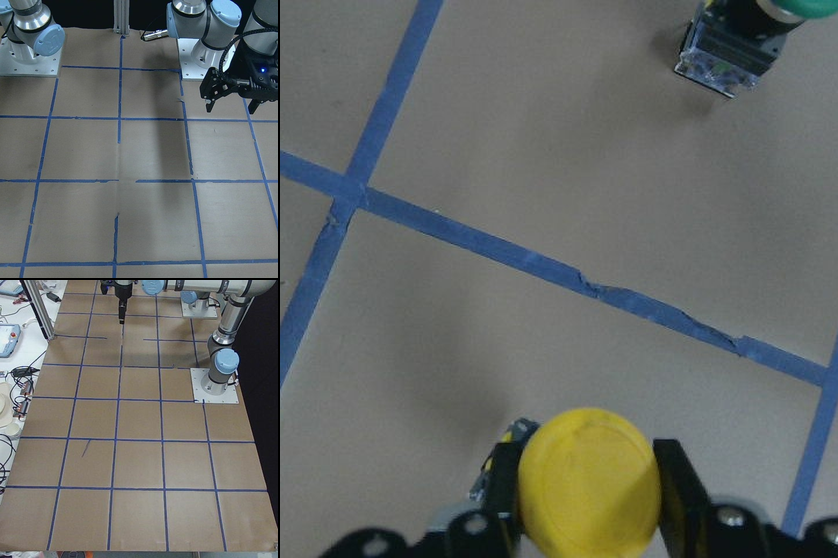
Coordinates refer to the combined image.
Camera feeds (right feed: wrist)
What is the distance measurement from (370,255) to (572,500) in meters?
0.136

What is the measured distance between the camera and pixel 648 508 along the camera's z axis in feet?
0.454

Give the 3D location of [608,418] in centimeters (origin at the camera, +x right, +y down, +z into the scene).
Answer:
(1.3, 3.8, 14.8)

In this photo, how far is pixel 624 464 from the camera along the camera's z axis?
5.59 inches

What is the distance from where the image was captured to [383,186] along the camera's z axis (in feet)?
0.739

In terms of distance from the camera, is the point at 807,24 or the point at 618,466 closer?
the point at 618,466

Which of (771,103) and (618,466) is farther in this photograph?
(771,103)

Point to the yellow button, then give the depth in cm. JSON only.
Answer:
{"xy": [591, 488], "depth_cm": 13.8}

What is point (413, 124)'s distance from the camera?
9.00 inches

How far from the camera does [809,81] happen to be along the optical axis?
262mm

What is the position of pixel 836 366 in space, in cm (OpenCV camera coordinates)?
(13.0, 4.1, 25.7)

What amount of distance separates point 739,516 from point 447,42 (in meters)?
0.212

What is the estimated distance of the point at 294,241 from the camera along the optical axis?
0.218 m

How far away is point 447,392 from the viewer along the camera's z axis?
0.741 feet

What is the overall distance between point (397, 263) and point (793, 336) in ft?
0.596

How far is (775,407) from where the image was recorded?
25.0 centimetres

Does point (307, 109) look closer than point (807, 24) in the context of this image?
Yes

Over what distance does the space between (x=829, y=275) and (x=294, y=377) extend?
0.242 m
